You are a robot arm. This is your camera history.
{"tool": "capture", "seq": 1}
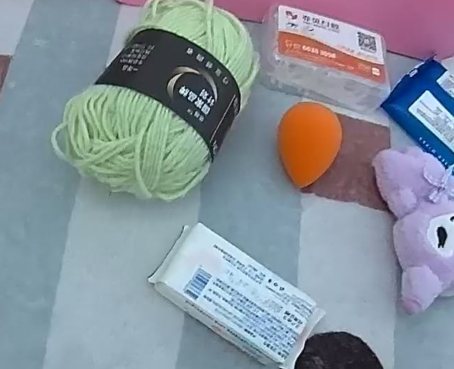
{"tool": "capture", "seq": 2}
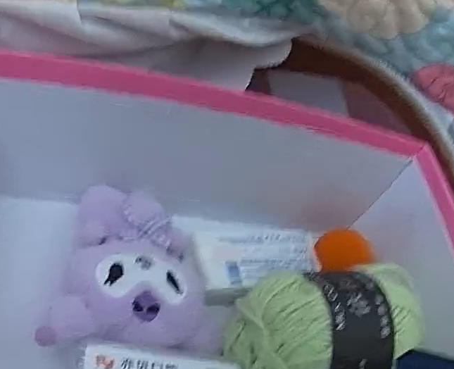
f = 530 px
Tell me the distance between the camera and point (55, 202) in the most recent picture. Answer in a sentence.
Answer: The z-distance from the camera to point (55, 202) in the most recent picture is 30.9cm.
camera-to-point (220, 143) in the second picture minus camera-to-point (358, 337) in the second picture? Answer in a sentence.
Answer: Depth-wise, point (220, 143) in the second picture exceeds point (358, 337) in the second picture by 4.5cm.
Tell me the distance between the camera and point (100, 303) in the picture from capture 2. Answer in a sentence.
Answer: The scene depth at point (100, 303) in the picture from capture 2 is 24.2cm.
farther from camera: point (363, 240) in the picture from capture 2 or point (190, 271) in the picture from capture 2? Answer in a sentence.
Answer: Looking at point (363, 240) in the picture from capture 2 and point (190, 271) in the picture from capture 2, the one further back is point (363, 240) in the picture from capture 2.
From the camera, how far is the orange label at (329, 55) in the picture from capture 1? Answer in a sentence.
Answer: The distance from the camera to the orange label at (329, 55) in the picture from capture 1 comes out to 34.7cm.
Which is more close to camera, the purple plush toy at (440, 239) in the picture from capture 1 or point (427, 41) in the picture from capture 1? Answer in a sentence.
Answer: The nearer to the camera, of the purple plush toy at (440, 239) in the picture from capture 1 and point (427, 41) in the picture from capture 1, is the purple plush toy at (440, 239) in the picture from capture 1.
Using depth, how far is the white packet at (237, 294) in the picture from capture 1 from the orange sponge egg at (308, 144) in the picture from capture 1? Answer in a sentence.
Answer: Taking depth into account, the white packet at (237, 294) in the picture from capture 1 and the orange sponge egg at (308, 144) in the picture from capture 1 are 10.2cm apart.
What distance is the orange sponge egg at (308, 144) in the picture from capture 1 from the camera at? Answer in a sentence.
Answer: The depth of the orange sponge egg at (308, 144) in the picture from capture 1 is 31.2cm.
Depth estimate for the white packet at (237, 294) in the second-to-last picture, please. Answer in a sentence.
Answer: The white packet at (237, 294) in the second-to-last picture lies at roughly 26.5cm from the camera.
